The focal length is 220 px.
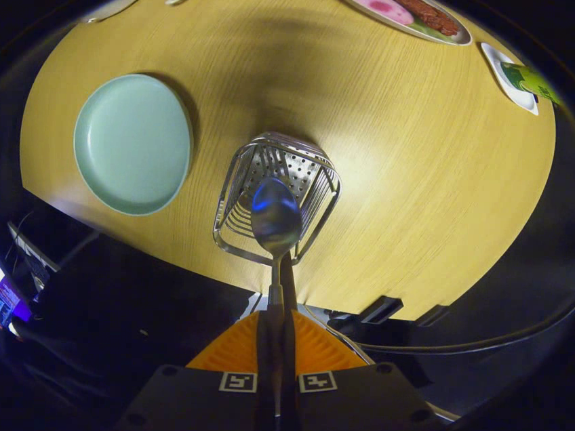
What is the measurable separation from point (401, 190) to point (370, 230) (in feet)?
0.233

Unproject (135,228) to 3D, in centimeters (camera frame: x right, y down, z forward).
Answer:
(-24.5, 2.1, 30.0)

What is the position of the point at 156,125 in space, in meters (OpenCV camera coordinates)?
(-0.153, -0.127, 0.210)

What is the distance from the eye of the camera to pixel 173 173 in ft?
0.782

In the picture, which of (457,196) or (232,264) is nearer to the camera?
(457,196)

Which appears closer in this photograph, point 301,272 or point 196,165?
point 196,165

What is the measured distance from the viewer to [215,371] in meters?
0.061

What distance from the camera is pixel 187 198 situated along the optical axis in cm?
26.4

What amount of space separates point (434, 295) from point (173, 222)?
1.558 feet

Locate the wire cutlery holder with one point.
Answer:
(302, 172)

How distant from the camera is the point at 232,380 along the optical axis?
0.056 m

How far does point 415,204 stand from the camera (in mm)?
249

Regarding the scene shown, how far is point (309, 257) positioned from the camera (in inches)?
11.68

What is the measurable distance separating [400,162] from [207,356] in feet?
0.866

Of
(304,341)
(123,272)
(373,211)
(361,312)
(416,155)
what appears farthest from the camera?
(361,312)

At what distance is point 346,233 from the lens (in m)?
0.275

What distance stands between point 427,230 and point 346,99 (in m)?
0.219

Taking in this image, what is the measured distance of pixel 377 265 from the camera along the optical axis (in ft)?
0.983
